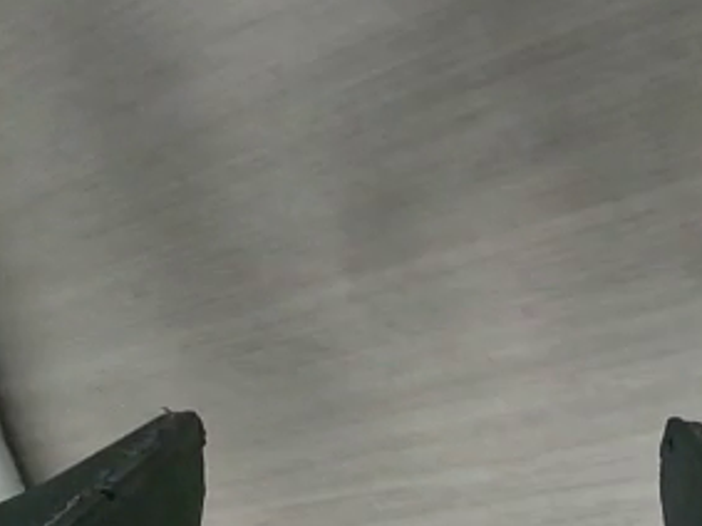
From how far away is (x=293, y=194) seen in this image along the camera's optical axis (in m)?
0.197

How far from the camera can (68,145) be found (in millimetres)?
215

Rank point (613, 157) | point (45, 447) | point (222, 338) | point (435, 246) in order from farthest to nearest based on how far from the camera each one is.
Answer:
point (45, 447) > point (222, 338) > point (435, 246) > point (613, 157)

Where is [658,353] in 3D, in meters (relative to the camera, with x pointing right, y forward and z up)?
(0.058, 0.178, -0.017)

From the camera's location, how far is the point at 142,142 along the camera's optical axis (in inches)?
8.15

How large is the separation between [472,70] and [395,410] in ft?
0.247

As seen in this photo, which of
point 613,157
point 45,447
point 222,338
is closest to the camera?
point 613,157

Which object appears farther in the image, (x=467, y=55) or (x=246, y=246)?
(x=246, y=246)

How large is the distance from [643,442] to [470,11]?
0.089 meters

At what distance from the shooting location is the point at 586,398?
0.188 meters

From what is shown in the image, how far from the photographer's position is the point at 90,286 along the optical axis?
0.749 ft

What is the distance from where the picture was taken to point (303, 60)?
0.607 feet

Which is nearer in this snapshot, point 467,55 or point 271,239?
point 467,55

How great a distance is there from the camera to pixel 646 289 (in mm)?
175

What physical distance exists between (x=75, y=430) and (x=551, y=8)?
15.9 cm

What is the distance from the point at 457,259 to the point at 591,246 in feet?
0.087

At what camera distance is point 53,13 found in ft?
0.667

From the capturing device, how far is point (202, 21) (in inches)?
7.50

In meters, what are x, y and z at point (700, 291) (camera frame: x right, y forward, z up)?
(0.063, 0.170, -0.005)

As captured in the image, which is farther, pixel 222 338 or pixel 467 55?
pixel 222 338

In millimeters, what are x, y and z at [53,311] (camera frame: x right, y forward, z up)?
(-70, 236, -12)

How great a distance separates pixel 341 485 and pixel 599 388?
0.068m

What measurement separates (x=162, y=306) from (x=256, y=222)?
0.114 ft
